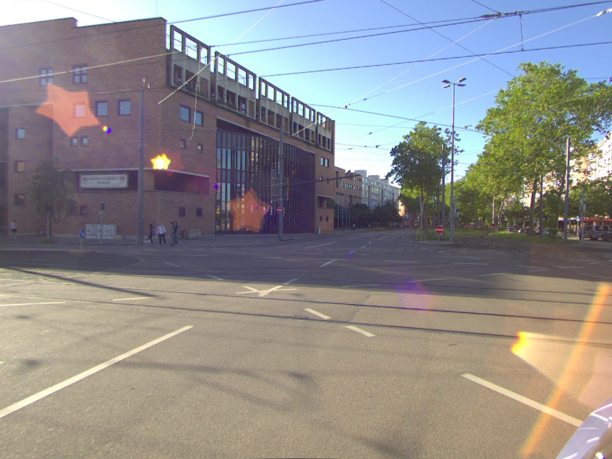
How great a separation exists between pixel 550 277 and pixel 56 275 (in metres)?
13.9

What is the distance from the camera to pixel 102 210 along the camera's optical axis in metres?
36.5

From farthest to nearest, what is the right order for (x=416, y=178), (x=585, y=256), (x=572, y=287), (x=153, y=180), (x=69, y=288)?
(x=416, y=178) > (x=153, y=180) > (x=585, y=256) > (x=572, y=287) > (x=69, y=288)

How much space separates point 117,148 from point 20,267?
89.5 ft

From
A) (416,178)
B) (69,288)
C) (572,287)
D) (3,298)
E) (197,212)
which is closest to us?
(3,298)

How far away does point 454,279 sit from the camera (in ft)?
35.0

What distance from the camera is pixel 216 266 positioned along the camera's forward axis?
13.0 metres

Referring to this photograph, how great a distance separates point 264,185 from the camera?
151 ft

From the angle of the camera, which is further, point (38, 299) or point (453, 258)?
point (453, 258)

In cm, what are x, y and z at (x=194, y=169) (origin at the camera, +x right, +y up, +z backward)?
(-1163, 600, -3906)

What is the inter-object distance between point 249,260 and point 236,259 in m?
0.57

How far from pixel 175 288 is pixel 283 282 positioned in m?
2.60

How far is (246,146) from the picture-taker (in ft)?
146

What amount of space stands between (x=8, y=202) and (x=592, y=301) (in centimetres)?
4849

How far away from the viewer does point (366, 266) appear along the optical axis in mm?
13728

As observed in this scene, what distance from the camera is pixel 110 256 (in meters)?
15.7

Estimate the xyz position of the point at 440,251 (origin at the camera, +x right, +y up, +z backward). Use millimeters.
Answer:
(7446, -1180, -21182)

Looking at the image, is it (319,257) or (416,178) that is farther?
(416,178)

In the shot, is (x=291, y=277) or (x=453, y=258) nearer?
(x=291, y=277)

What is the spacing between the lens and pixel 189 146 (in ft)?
126

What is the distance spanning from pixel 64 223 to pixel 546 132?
5051cm

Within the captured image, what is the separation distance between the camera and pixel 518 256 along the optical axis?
18.4 metres

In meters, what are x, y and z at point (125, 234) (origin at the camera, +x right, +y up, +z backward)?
(-17.30, -0.49, -35.97)
